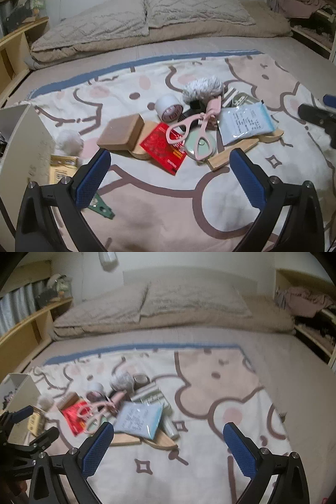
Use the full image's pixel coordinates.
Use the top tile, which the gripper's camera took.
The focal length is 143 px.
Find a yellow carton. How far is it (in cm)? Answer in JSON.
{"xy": [61, 168], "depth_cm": 15.6}
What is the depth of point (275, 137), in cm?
19.0
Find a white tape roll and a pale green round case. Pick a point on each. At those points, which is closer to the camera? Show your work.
White tape roll: at (169, 108), depth ≈ 22.6 cm
Pale green round case: at (200, 144), depth ≈ 19.4 cm
Depths: 19.4 < 22.6
Closer to the camera: pale green round case
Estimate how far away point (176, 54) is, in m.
0.47
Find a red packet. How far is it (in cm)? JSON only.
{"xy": [163, 147], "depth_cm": 18.6}
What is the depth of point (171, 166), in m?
0.18
